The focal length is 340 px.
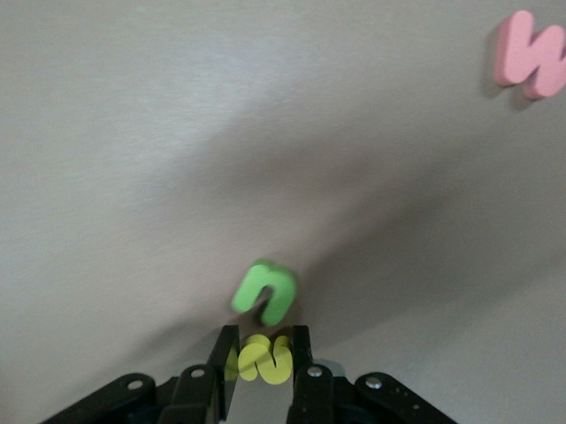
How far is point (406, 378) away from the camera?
168 millimetres

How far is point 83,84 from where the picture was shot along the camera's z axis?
135 mm

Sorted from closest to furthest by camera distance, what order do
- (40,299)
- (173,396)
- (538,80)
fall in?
(173,396), (538,80), (40,299)

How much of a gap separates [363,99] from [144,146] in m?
0.09

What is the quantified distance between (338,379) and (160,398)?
0.06 meters

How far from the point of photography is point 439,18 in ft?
0.43

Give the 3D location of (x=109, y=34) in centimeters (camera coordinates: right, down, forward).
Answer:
(-6.8, -7.0, 13.1)

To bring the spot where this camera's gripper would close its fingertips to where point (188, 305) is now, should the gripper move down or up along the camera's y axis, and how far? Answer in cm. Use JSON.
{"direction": "up", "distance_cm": 2.1}

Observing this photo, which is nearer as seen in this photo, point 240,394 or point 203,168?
point 203,168

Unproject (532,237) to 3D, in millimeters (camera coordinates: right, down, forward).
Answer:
(112, 10, 154)

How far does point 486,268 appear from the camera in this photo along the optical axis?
0.16 m

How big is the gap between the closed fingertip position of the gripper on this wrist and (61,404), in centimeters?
10.4

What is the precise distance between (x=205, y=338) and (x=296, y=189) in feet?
0.27

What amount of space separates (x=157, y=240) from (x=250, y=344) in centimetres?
6.1

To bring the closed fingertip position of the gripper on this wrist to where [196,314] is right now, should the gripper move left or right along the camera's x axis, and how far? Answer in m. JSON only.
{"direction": "left", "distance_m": 0.031}

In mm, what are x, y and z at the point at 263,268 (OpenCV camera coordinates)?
(-9, 22, 148)

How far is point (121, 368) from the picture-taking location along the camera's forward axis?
163 mm

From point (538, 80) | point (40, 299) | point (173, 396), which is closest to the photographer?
point (173, 396)

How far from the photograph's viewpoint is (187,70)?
0.13 metres

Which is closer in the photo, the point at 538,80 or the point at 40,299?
the point at 538,80

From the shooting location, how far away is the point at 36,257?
0.15 meters

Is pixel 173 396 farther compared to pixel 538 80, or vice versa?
pixel 538 80

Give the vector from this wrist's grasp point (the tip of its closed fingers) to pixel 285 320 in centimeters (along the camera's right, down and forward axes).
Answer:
(1.0, -1.4, -0.5)

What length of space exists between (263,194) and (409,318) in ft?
0.30

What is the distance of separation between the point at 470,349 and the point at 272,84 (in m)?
0.15

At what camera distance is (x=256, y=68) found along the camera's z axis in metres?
0.14

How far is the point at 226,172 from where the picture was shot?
0.14m
